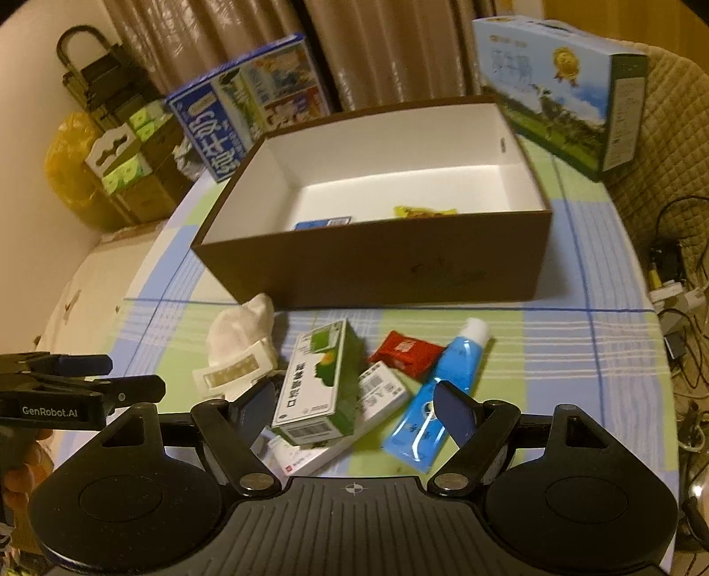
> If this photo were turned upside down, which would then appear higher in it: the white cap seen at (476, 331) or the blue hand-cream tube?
the blue hand-cream tube
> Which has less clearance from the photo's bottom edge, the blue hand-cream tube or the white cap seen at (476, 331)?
the blue hand-cream tube
